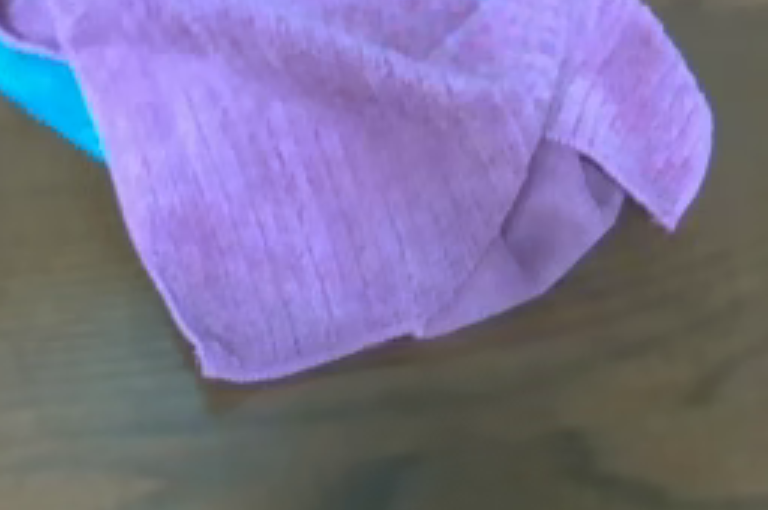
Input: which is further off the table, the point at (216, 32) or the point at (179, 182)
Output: the point at (216, 32)
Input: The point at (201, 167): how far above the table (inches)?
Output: 0.7 inches
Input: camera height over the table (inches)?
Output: 11.7 inches
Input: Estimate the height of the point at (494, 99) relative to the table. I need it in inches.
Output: 2.1 inches
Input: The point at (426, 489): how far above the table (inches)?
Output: 0.0 inches
